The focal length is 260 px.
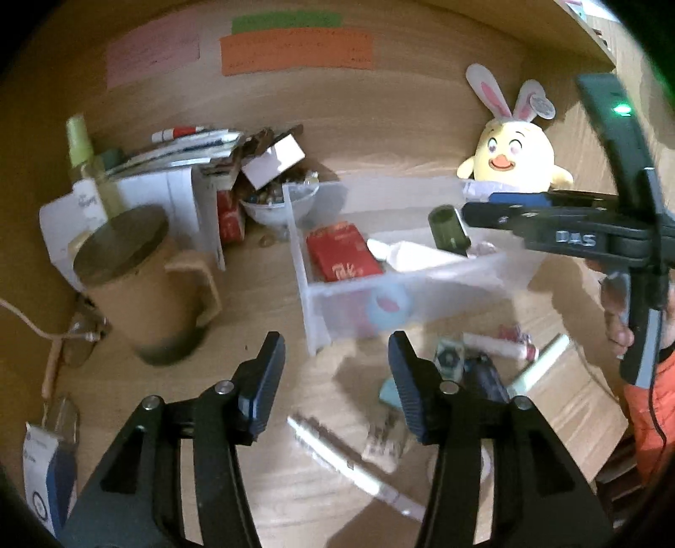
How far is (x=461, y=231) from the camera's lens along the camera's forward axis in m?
0.264

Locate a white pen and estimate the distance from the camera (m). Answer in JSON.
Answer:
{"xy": [341, 463], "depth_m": 0.140}

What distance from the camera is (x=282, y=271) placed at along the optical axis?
28.1 centimetres

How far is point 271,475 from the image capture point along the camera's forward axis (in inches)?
5.14

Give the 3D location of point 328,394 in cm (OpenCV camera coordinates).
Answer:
(-0.7, 9.2, 18.0)

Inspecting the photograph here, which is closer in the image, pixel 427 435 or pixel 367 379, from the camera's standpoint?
pixel 427 435

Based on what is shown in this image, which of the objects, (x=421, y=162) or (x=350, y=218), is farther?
(x=421, y=162)

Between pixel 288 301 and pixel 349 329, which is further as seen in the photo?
pixel 288 301

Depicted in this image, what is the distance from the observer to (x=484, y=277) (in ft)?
0.655

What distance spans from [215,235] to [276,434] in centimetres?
20.9

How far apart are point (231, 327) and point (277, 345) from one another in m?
0.144

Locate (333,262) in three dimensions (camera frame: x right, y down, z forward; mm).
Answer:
(-4, -9, 259)

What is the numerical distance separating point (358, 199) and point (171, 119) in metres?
0.285

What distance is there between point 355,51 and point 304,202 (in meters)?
0.237

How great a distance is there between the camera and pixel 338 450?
147 mm

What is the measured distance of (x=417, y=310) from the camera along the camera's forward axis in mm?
206

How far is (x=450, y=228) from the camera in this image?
270 millimetres

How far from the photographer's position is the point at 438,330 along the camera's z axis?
223 millimetres
